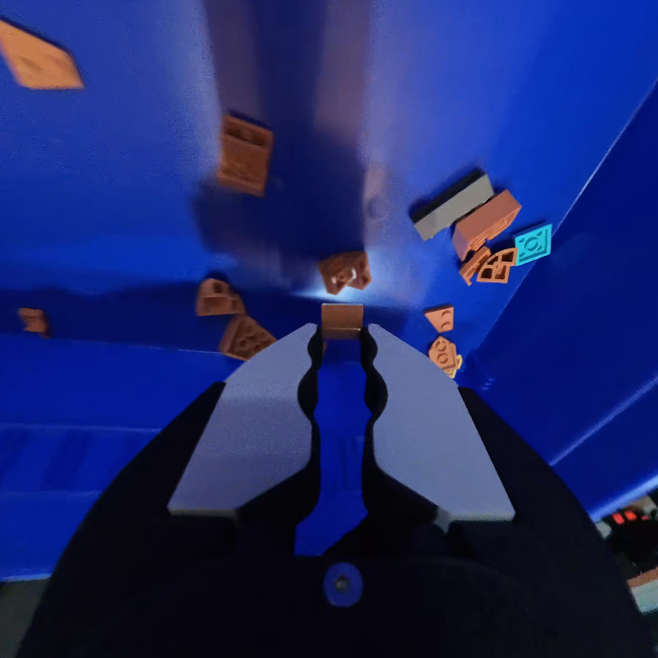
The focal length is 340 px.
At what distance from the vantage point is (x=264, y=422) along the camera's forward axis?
82mm

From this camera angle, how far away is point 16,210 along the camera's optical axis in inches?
5.31

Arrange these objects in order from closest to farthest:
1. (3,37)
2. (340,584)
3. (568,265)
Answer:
1. (340,584)
2. (3,37)
3. (568,265)

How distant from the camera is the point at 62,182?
0.424 ft

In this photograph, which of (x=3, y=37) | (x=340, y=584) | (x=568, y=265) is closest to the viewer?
(x=340, y=584)

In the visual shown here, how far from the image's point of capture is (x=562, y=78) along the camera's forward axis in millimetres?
119

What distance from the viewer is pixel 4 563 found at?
0.11 metres

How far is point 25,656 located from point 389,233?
15.2 cm

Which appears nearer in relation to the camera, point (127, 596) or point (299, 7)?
point (127, 596)

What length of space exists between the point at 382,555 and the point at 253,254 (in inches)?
4.87

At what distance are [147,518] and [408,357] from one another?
7.8cm

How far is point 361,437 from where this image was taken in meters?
0.17

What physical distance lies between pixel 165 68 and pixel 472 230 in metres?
0.12

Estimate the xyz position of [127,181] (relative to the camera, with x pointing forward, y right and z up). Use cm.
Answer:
(13.1, -7.3, 5.3)

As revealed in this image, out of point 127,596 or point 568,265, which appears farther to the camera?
point 568,265

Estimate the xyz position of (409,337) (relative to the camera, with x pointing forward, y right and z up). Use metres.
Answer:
(0.191, 0.047, -0.006)

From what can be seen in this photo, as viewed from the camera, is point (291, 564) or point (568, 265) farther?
point (568, 265)

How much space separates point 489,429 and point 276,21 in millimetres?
129

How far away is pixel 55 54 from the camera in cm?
10.6

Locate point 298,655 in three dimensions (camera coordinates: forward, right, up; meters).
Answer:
(0.041, -0.004, -0.042)

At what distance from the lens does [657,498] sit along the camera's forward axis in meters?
1.50

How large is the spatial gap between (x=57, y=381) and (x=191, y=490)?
0.13 meters

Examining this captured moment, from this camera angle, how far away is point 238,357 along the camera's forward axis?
172 mm
